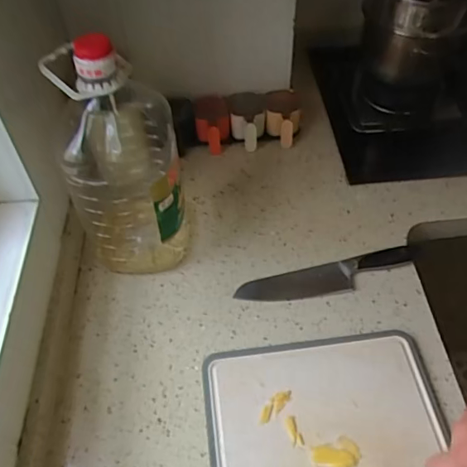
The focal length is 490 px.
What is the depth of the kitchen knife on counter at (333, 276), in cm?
73.3
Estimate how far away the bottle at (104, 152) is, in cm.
67.0
